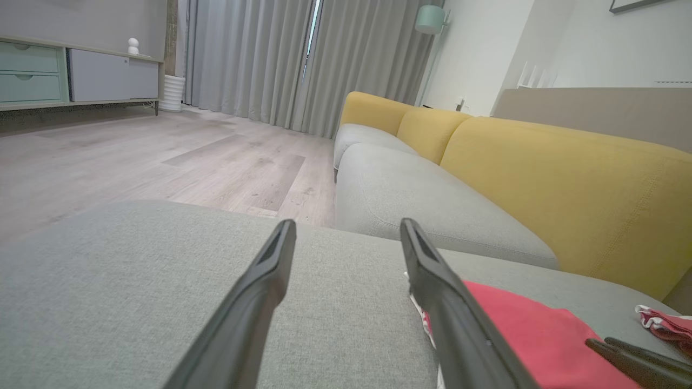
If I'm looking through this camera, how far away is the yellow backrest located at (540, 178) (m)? 0.879 meters
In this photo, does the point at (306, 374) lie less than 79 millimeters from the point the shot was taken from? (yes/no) no
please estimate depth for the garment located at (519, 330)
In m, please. 0.235 meters
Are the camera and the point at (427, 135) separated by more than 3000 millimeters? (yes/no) no
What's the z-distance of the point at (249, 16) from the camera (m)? 3.071 meters
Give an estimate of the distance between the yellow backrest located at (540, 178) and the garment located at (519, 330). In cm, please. 84.4 centimeters
